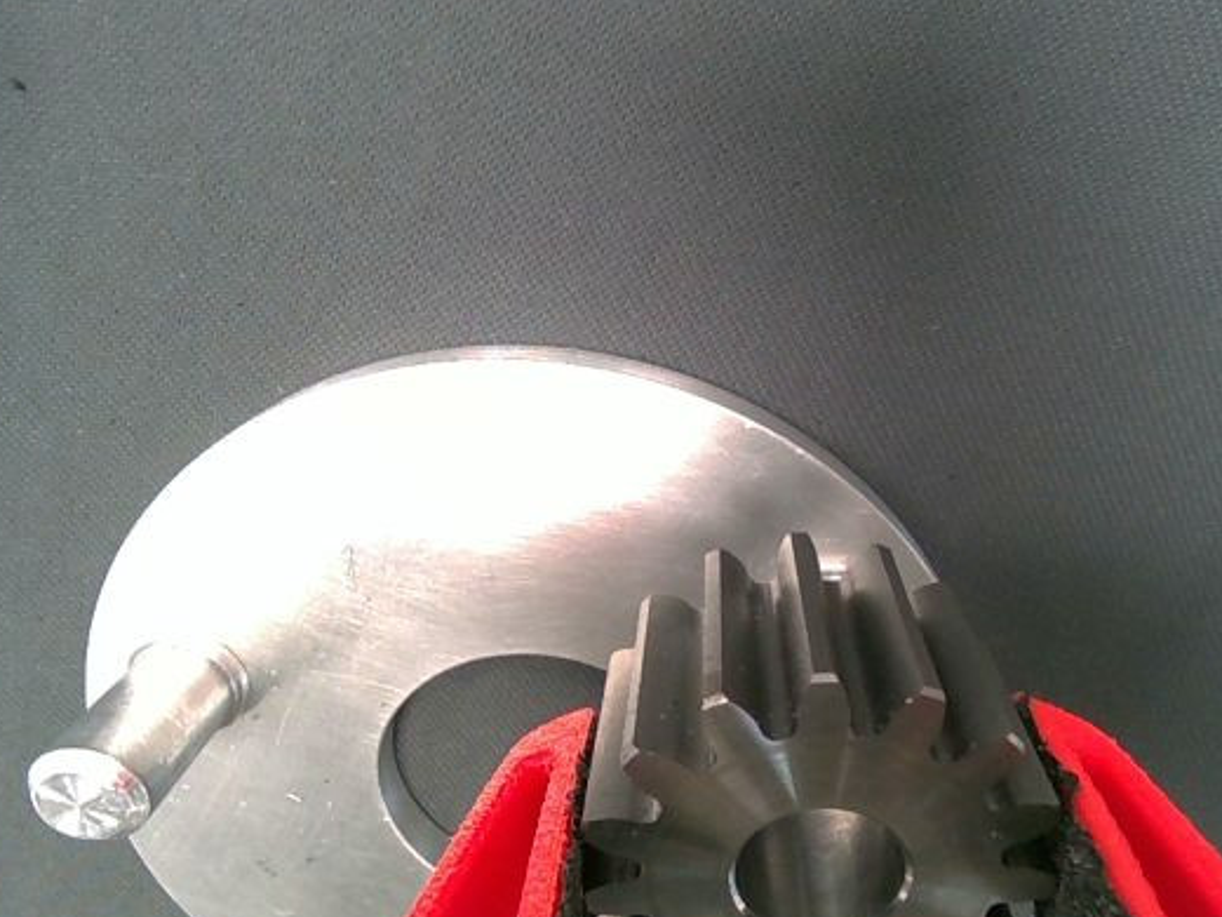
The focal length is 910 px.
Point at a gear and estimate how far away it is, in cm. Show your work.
Location: (818, 781)
Endpoints: (588, 794), (1039, 766)
Size in the image = √((1039 − 588)² + (794 − 766)²) = 452 px
Physical size ≈ 3.9 cm
Depth = focal length × physical size / size in the image = 910 × 3.9 / 452 = 7.9 cm
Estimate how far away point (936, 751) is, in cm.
7.6
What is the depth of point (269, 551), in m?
0.12
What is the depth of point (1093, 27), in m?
0.10
